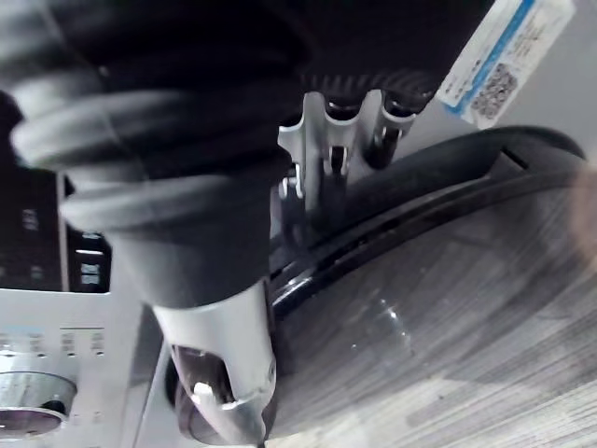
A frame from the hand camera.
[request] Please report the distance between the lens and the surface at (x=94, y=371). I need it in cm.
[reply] 20.7
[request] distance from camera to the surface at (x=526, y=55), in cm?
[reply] 15.6
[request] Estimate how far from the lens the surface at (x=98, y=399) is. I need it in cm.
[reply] 23.1
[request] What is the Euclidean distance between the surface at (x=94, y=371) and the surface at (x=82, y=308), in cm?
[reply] 7.3
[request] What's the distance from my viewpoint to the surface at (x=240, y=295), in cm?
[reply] 6.4
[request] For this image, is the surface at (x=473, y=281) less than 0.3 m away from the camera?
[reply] Yes.
